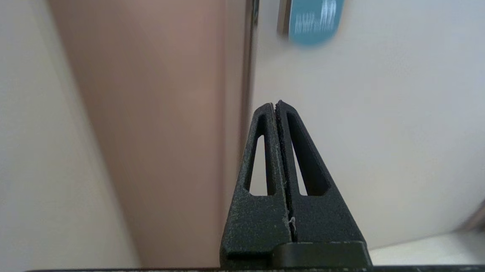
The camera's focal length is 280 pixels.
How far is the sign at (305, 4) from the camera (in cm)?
42.9
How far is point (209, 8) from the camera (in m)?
0.46
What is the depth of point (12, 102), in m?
0.30
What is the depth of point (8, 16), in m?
0.30
